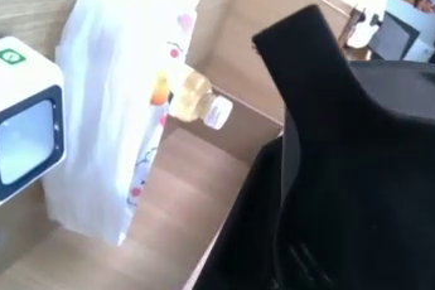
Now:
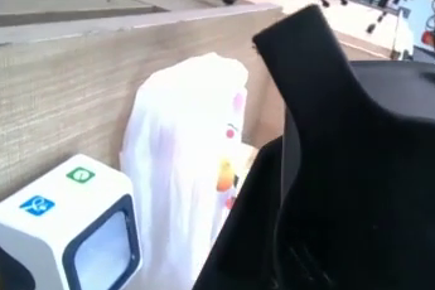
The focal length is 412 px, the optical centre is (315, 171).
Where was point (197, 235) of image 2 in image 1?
[125, 141]
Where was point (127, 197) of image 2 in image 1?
[57, 88]
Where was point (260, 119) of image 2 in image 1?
[213, 51]
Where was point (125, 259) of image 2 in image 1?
[48, 148]
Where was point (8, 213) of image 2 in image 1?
out of view
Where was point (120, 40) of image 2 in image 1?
out of view
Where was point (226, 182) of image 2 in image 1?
[160, 96]
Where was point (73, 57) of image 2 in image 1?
out of view
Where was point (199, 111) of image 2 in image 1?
[143, 21]
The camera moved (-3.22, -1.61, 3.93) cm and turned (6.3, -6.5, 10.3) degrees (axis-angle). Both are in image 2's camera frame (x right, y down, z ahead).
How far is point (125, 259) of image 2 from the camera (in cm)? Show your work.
In image 1: (48, 148)
Lens distortion: small
Without the rotation = (48, 148) rotated by (-6.3, 6.5, -10.3) degrees = (113, 235)
Disparity in y = 235 − 259 = -24 px
Pixels from centre = 235 − 171 = 64 px
Depth = (focal length × move down − pixels from centre × move ahead) / disparity = (412 × (-1.61) − 64 × 3.93) / (-24) = (-663.32 − 251.52) / (-24) = -914.84 / (-24) = 38.1 cm
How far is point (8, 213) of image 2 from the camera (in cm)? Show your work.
In image 1: out of view, so can't triangulate
Depth ≈ 27.7 cm
